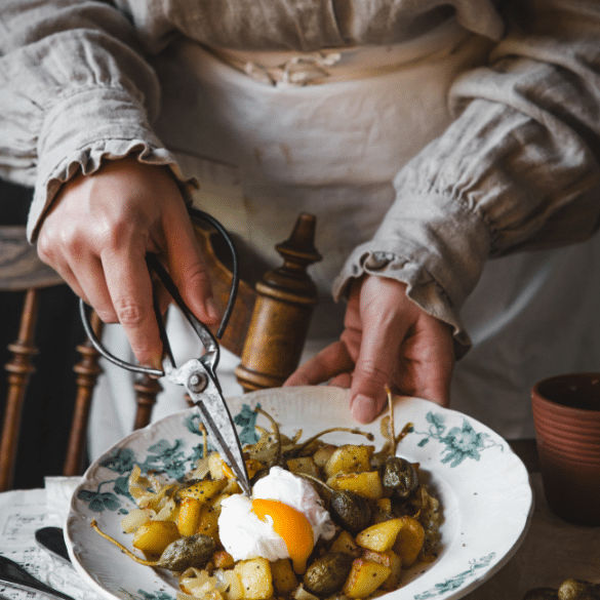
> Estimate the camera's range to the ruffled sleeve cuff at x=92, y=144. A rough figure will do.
approximately 63 cm
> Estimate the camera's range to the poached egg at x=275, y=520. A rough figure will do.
approximately 53 cm
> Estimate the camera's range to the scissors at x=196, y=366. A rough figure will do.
approximately 56 cm
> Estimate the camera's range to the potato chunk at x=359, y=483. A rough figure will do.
approximately 56 cm
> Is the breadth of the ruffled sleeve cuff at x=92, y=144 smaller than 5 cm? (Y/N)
N
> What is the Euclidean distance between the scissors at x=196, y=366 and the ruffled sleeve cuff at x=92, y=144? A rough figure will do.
approximately 17 cm
